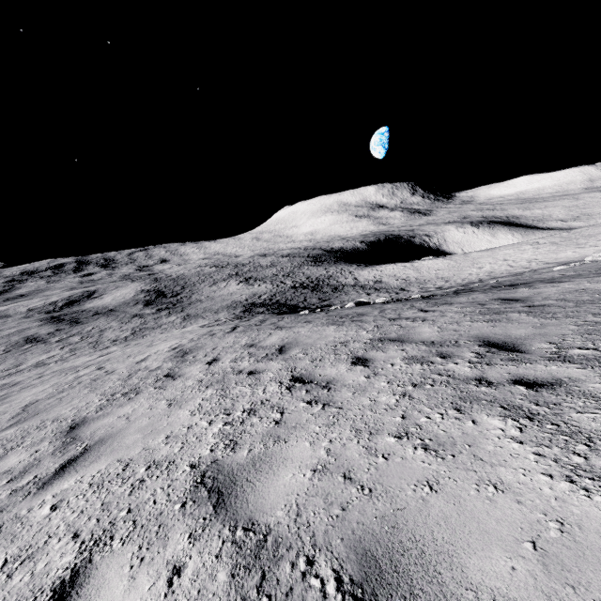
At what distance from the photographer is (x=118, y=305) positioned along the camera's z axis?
55.4 metres

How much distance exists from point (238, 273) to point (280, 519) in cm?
7685

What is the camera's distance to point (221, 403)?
4457 mm

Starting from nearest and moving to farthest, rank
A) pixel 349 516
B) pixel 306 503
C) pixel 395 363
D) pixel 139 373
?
pixel 349 516 < pixel 306 503 < pixel 395 363 < pixel 139 373

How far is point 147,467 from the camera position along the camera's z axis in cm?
315

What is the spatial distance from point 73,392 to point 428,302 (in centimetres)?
1065

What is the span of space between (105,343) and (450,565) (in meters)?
32.5

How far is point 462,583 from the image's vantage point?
54.1 inches

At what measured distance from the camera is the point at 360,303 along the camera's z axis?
51.4 feet

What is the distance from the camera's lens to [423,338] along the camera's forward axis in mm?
5418

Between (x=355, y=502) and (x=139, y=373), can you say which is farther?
(x=139, y=373)

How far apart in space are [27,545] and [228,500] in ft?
5.66

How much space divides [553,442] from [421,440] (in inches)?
34.8

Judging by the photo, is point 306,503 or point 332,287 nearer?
point 306,503

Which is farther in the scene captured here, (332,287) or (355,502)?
(332,287)

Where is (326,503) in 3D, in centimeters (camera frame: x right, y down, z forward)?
(18, 139, 205)

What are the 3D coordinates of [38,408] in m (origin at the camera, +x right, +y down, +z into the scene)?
(-6.17, 2.56, 7.09)

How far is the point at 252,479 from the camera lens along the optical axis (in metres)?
2.51

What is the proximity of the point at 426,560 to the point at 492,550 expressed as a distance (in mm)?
322

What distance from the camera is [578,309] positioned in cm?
522

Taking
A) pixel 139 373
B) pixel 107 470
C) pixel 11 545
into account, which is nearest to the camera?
pixel 11 545

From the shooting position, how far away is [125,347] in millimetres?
20609

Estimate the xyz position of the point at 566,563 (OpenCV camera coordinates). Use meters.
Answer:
(1.20, 1.18, 1.35)
